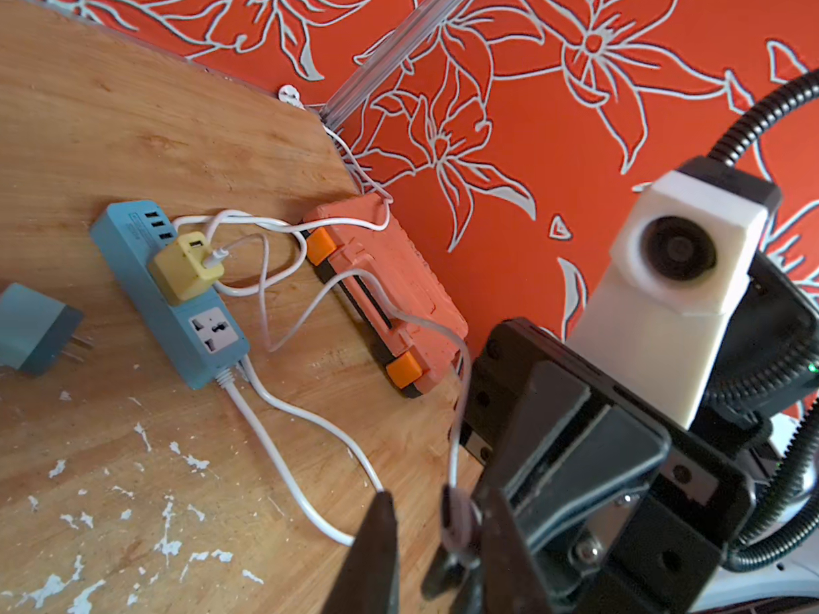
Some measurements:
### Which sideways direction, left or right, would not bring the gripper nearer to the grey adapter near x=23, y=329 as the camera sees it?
Right.

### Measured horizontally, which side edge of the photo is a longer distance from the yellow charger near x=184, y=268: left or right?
Right.

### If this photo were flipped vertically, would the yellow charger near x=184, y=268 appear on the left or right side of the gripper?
Left.

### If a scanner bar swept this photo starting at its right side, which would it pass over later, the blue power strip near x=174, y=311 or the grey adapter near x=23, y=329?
The grey adapter.

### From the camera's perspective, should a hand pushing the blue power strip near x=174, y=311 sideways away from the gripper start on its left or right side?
Right.

